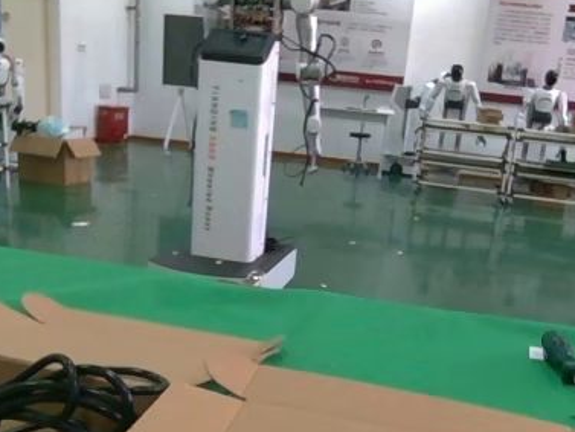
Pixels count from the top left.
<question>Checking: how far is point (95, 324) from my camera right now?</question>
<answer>0.67 metres</answer>
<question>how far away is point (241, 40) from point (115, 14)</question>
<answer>5.33 metres</answer>
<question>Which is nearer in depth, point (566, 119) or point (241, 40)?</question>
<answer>Point (241, 40)</answer>
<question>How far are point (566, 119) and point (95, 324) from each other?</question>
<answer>6.20 metres</answer>
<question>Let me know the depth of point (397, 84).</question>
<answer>6.70 metres</answer>
